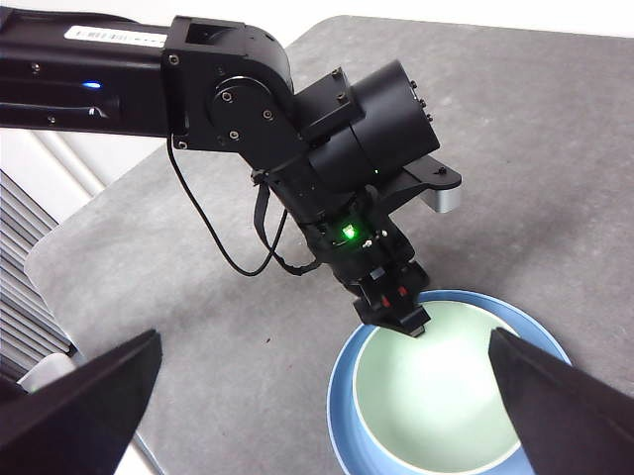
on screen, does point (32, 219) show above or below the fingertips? above
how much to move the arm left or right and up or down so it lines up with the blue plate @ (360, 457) 28 millimeters to the right, 228 millimeters down
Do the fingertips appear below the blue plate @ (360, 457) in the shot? no
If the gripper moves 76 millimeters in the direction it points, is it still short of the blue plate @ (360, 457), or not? yes
